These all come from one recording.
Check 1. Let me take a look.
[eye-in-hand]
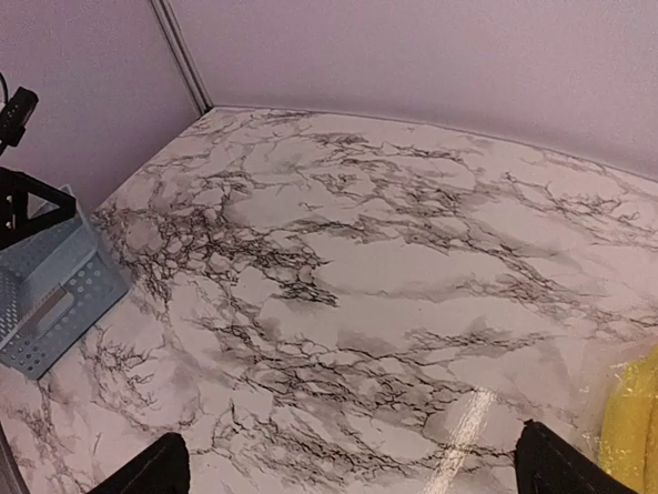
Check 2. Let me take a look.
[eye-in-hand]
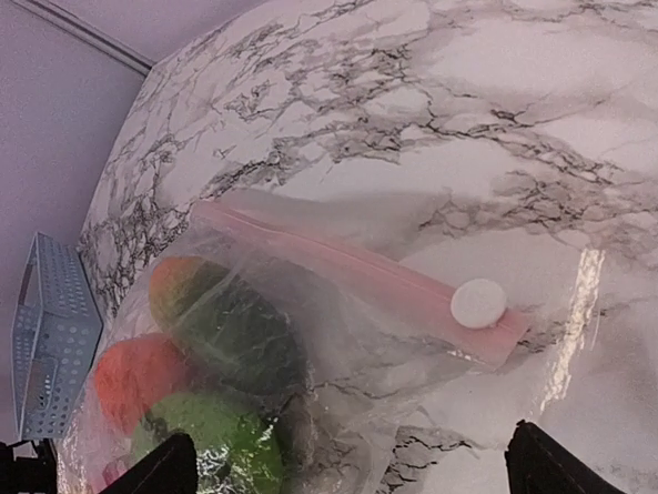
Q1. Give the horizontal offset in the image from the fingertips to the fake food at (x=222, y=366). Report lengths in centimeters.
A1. Roughly 6.3 cm left for the fake food at (x=222, y=366).

